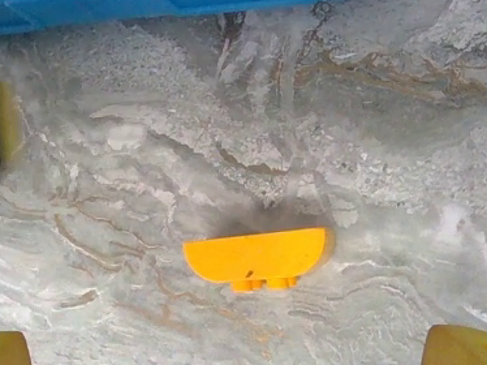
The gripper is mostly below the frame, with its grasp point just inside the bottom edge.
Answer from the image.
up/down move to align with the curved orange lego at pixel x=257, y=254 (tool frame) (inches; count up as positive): -2.2
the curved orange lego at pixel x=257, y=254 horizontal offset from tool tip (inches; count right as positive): 0.6
